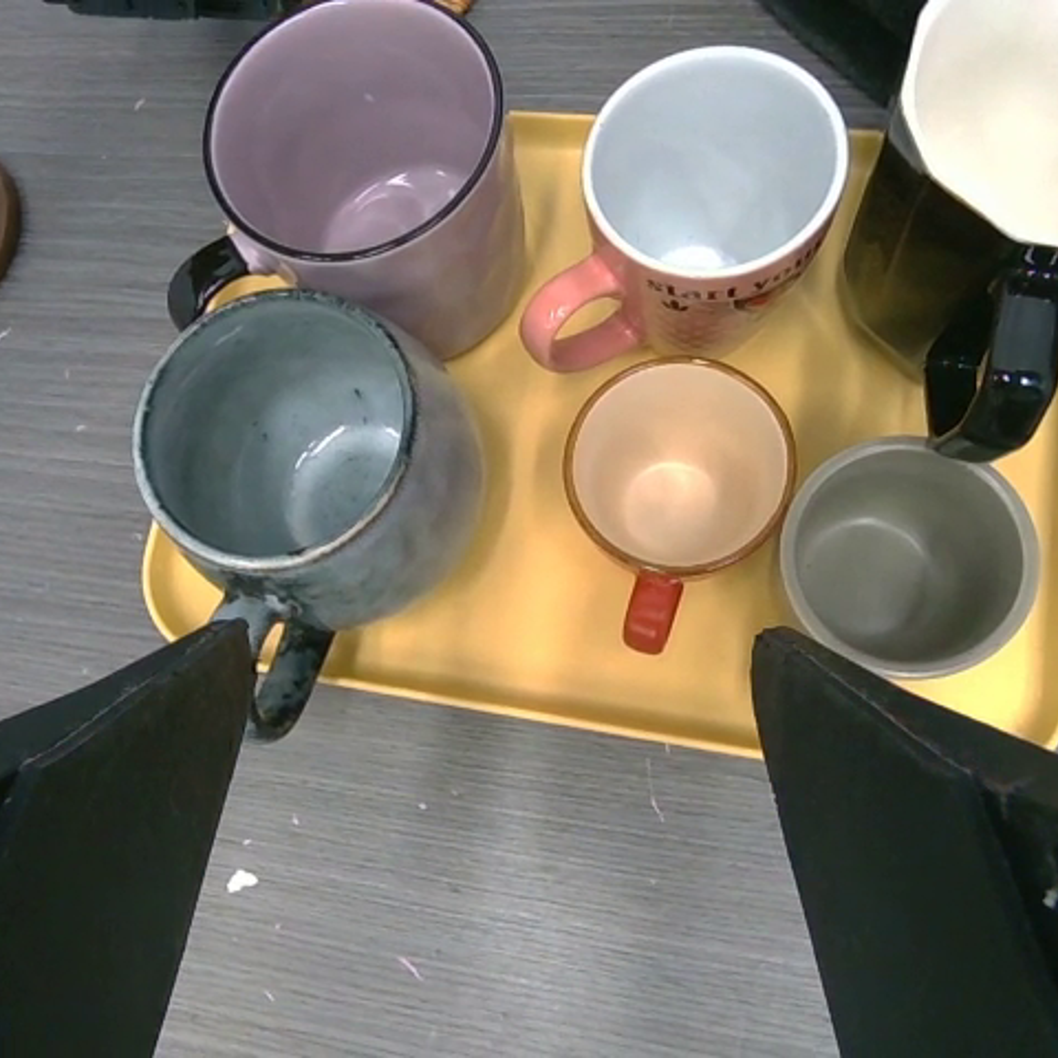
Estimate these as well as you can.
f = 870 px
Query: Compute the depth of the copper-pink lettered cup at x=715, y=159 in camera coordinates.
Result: ~26.3cm.
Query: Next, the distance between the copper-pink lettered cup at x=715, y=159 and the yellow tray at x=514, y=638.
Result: ~16.5cm.
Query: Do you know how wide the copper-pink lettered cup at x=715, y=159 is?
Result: ~6.4cm.
